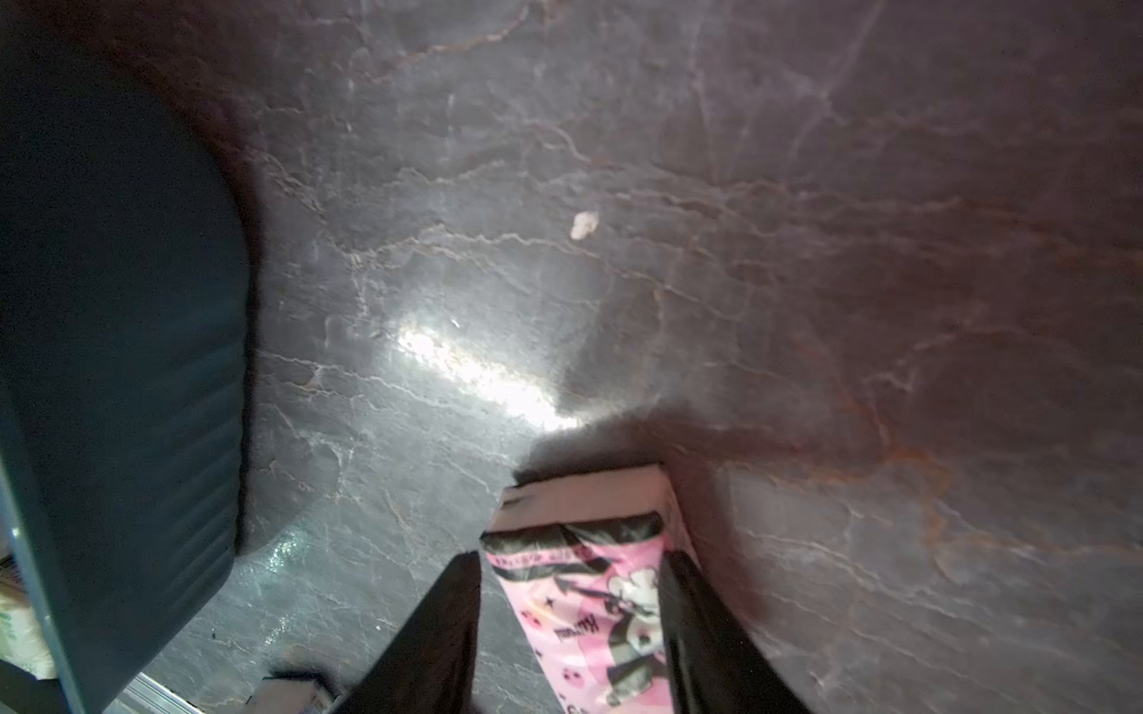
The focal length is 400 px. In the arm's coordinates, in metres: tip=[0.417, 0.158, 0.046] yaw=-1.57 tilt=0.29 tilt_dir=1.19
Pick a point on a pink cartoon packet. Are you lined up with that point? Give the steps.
Pink cartoon packet: at (577, 539)
Going straight down, the gripper lands at: (576, 545)
Error right in the image ≈ 0.000 m
Error up in the image ≈ 0.002 m
Image right, in the arm's axes = (cos(yaw), sin(yaw)) = (cos(-1.57), sin(-1.57)) = (0.001, -1.000)
Image up, in the arm's axes = (-sin(yaw), cos(yaw)) = (1.000, 0.001)
Move = error right · image right + error up · image up = 0.000 · (0.001, -1.000) + 0.002 · (1.000, 0.001) = (0.002, 0.000) m
New position = tip + move = (0.417, 0.158) + (0.002, 0.000) = (0.419, 0.158) m
Distance to move = √(0.002² + 0.000²) = 0.002 m
Lined up (within 0.02 m)? 0.002 < 0.02, so yes
